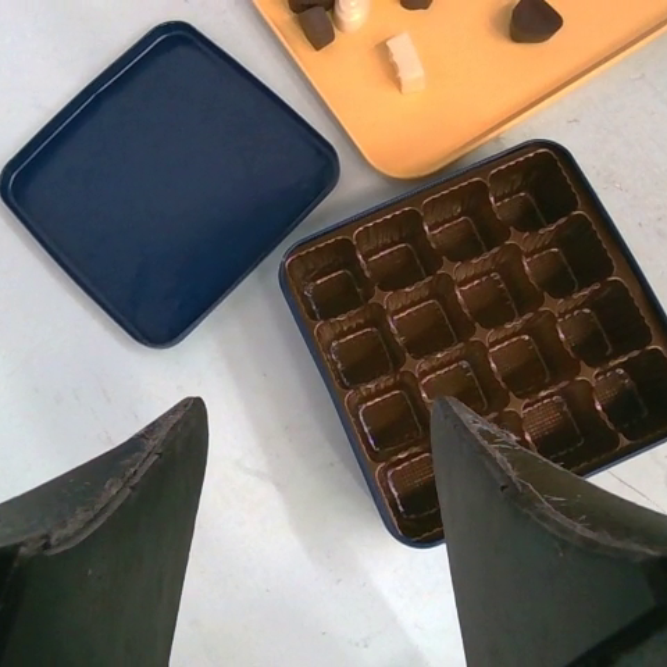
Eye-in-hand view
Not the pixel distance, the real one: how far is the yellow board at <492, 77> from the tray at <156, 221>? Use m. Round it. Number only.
0.26
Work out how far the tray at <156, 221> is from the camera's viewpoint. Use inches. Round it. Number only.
16
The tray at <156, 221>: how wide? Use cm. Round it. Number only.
19
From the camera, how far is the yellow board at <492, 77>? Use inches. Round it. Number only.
16
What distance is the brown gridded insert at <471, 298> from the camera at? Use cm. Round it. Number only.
37
